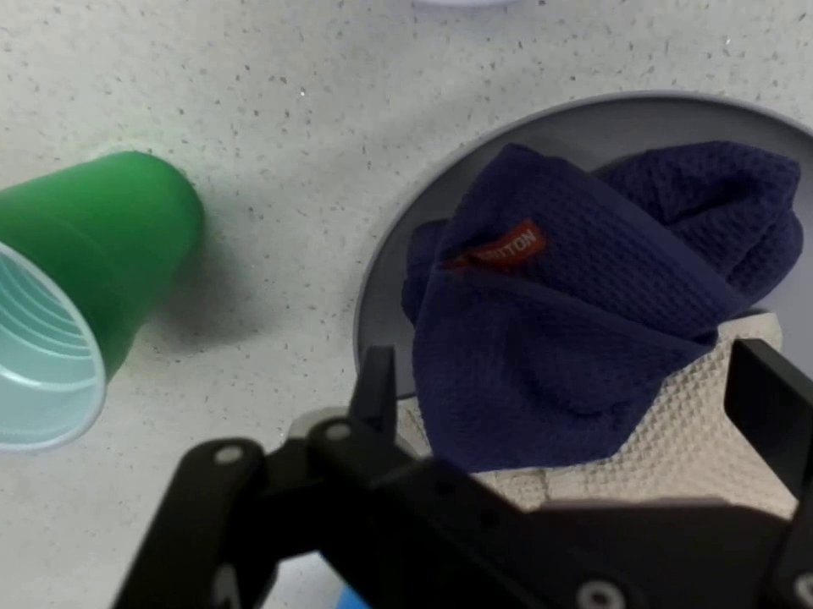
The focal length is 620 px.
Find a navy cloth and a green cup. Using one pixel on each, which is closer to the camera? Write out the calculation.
Navy cloth: at (555, 335), depth ~ 25.1 cm
Green cup: at (39, 263), depth ~ 18.5 cm
Comparison: 18.5 < 25.1
Answer: green cup
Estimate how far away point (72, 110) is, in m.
0.280
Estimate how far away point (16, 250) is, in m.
0.182
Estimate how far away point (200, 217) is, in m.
0.297
